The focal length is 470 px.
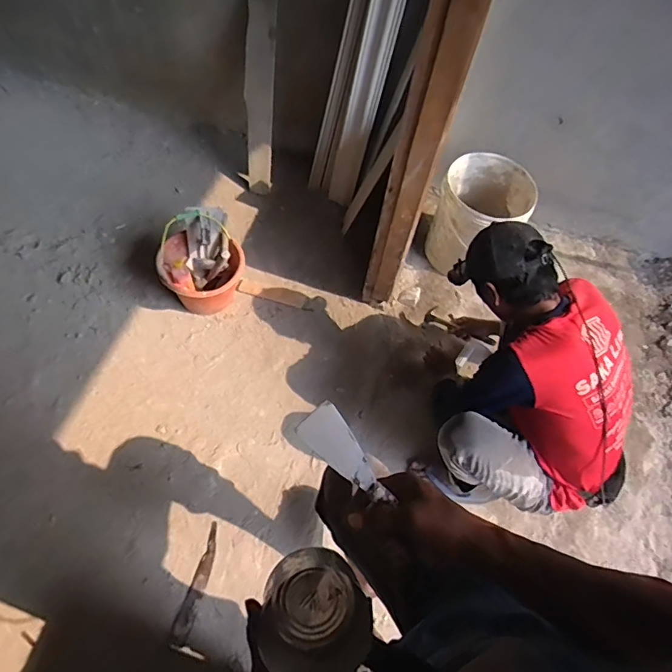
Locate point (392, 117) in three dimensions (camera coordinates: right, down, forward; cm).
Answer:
(18.8, -72.4, 157.4)

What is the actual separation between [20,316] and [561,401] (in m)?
1.72

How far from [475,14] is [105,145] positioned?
1.79 meters

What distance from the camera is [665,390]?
1.75m

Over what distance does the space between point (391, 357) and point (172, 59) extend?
1.47 meters

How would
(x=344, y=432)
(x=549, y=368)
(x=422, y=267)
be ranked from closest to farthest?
(x=344, y=432)
(x=549, y=368)
(x=422, y=267)

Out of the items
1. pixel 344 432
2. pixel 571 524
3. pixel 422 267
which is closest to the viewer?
pixel 344 432

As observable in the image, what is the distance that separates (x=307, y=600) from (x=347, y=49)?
4.961 feet

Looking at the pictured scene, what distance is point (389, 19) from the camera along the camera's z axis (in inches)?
52.17

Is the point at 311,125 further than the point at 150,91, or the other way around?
the point at 150,91

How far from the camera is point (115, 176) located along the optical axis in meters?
2.00

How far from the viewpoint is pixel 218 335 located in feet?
5.46

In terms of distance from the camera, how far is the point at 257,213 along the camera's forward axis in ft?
6.39

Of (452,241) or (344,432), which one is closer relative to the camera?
(344,432)

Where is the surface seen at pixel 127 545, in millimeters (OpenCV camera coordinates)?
(-589, 591, 1336)

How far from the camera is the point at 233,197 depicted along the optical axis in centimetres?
198.8

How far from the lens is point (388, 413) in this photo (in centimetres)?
160.9

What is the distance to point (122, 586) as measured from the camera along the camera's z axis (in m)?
1.30

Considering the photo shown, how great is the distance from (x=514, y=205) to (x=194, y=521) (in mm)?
1543

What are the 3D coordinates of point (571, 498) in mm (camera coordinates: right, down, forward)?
(620, 429, 1250)

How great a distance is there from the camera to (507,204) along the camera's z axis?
1.79m

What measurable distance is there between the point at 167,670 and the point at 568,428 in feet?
4.03

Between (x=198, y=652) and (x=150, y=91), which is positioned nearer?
(x=198, y=652)
